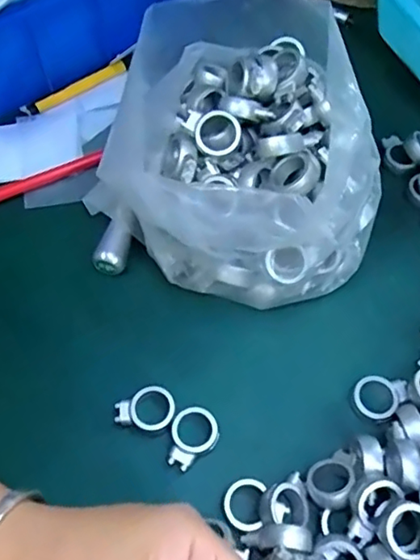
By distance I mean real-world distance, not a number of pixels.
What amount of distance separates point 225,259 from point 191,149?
65 millimetres

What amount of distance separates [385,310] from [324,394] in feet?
0.231

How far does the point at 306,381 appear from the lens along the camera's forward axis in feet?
1.125

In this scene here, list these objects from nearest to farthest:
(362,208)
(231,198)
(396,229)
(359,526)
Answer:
(359,526) < (231,198) < (362,208) < (396,229)

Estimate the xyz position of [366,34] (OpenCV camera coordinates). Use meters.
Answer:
(0.134, -0.210, 0.485)

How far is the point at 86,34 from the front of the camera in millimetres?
441

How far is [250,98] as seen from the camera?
0.326 meters

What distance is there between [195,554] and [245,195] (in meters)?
0.179

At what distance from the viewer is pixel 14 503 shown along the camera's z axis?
0.768 ft

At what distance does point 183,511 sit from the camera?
0.236 m

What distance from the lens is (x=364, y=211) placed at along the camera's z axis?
0.354 meters

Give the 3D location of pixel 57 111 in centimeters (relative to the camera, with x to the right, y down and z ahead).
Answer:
(-12.1, -13.4, 45.3)

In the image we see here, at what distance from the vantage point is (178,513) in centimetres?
23.5

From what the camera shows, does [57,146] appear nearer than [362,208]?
No

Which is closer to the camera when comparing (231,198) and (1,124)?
(231,198)

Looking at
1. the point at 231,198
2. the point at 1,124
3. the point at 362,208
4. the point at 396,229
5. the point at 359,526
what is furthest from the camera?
the point at 1,124

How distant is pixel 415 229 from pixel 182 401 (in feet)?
0.658

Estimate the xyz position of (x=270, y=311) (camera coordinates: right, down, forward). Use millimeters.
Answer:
(38, 20, 360)

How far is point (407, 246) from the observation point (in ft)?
1.281

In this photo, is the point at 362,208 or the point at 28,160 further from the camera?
the point at 28,160

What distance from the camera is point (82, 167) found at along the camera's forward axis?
1.381 ft

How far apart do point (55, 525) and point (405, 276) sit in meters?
0.262

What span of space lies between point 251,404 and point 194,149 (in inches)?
5.92
